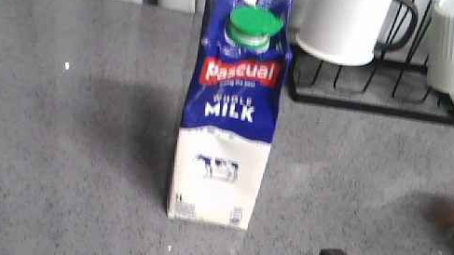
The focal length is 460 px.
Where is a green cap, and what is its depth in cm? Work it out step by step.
Location: (252, 25)
Opposite edges: (228, 22), (277, 31)
Size in the image = sqrt((277 - 228)^2 + (31 - 22)^2) = 50 px
Real size ≈ 3.2 cm
Depth = focal length * real size / size in the image = 460 * 3.2 / 50 = 29.4 cm
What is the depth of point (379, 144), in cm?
56.1
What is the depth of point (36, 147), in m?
0.448
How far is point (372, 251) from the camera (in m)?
0.436
